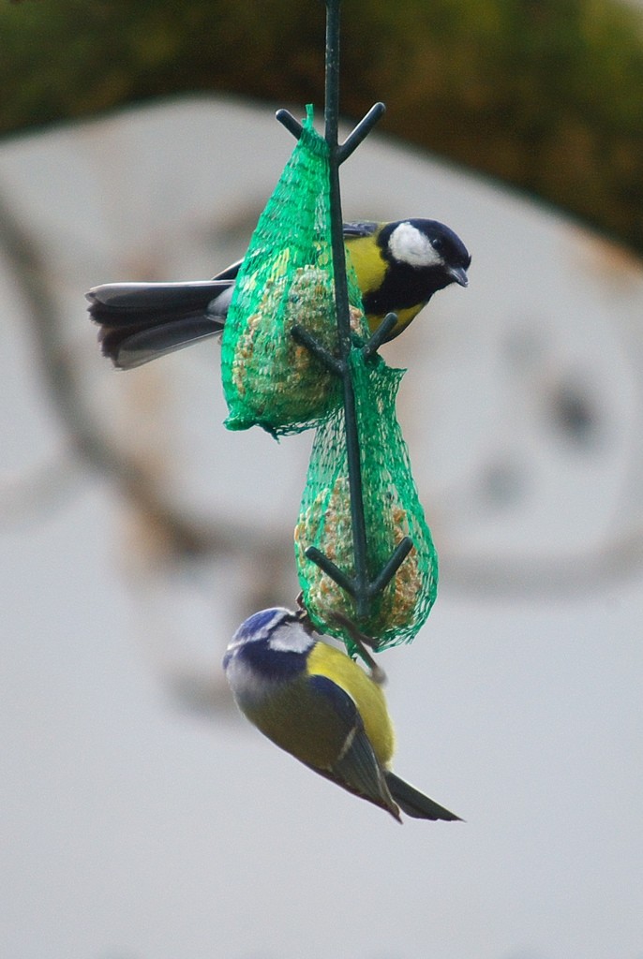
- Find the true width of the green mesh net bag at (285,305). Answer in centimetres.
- roughly 4.7 cm
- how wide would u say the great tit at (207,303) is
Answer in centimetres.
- roughly 6.0 cm
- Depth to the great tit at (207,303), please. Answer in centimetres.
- roughly 80.9 cm
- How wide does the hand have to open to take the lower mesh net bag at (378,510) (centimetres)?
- roughly 4.5 cm
